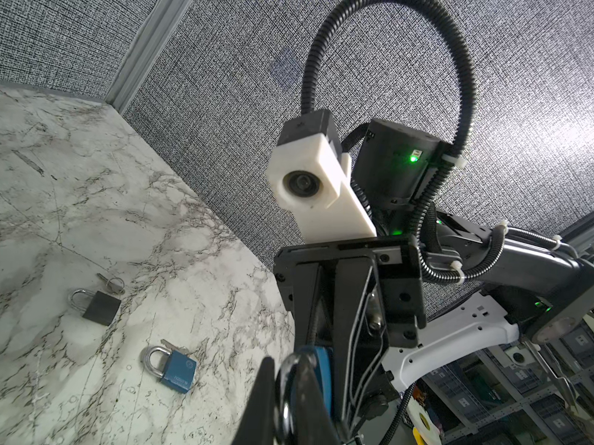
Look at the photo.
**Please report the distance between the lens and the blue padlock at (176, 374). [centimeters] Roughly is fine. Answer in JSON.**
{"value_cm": 30}

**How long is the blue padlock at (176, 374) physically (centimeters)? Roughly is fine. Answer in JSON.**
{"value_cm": 7}

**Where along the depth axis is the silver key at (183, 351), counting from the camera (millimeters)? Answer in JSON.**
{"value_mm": 335}

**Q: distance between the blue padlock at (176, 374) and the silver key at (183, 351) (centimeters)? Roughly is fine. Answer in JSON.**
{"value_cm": 4}

